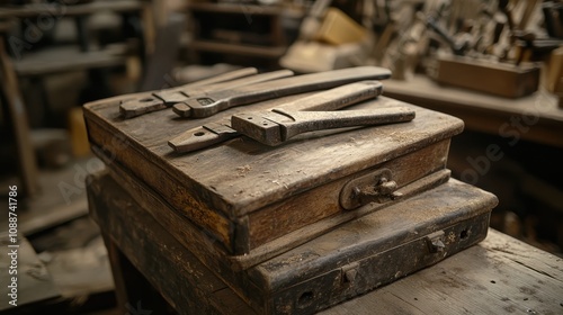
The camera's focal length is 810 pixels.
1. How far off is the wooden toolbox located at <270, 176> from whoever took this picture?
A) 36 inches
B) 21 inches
A
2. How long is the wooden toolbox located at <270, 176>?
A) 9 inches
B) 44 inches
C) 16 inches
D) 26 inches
C
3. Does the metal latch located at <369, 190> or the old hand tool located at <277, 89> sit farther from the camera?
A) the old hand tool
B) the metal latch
A
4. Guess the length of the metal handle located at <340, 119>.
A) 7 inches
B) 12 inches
A
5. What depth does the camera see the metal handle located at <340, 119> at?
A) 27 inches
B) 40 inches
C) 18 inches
B
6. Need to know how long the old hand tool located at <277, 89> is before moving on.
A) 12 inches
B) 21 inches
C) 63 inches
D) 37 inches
A
